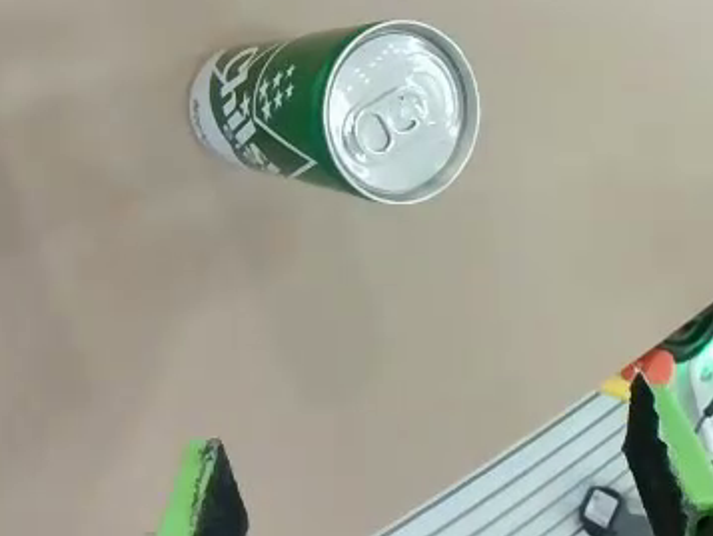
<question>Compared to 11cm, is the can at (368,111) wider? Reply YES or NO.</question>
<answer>NO.</answer>
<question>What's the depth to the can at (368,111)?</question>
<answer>Roughly 0.198m.</answer>
